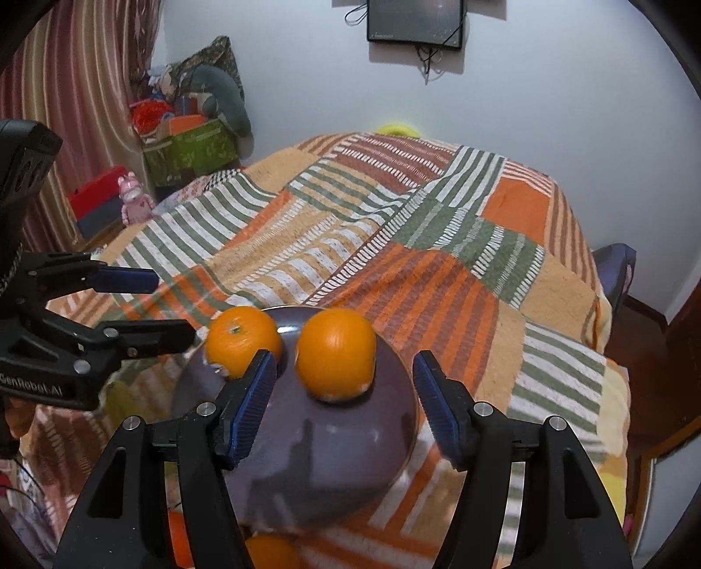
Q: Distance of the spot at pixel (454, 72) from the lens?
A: 30.2 inches.
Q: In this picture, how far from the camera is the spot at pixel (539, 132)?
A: 30.1 inches.
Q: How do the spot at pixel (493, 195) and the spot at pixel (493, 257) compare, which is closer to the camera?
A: The spot at pixel (493, 257).
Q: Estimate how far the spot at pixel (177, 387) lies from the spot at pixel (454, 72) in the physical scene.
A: 50.4 inches.
